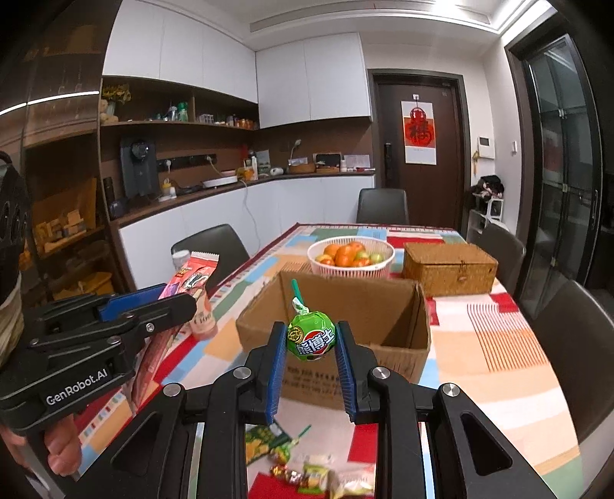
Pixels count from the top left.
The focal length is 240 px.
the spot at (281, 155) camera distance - 2.260 m
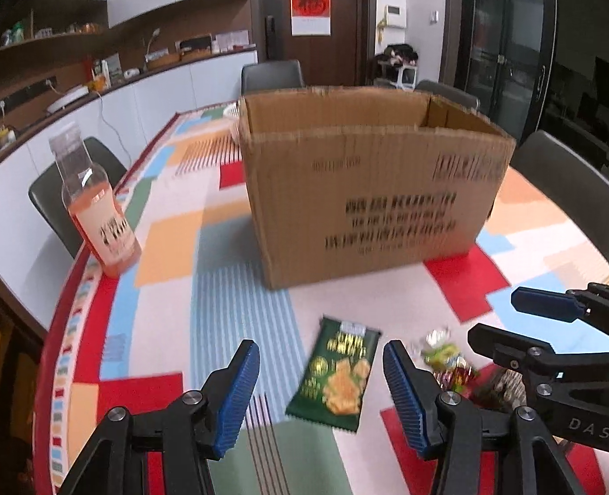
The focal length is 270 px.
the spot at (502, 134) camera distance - 0.192 m
